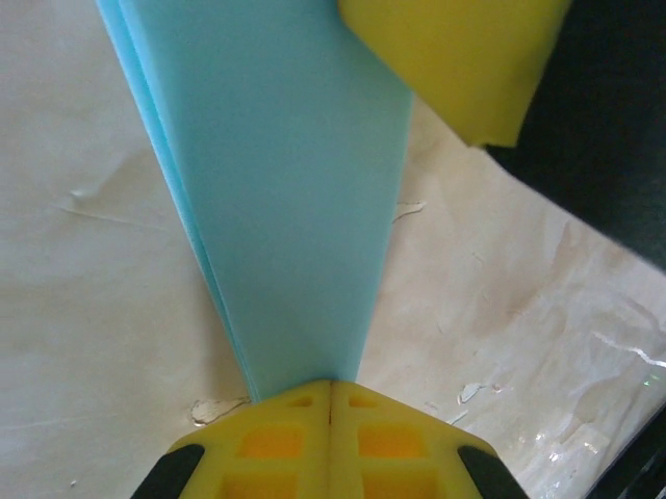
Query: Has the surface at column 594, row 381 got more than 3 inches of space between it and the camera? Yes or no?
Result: yes
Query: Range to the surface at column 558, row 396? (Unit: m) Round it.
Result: 0.16 metres
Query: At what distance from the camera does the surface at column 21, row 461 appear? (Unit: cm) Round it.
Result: 6 centimetres
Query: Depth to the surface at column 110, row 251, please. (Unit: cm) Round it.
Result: 6 centimetres
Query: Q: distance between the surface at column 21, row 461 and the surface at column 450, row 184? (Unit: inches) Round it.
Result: 4 inches
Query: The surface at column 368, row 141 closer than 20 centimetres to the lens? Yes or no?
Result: yes
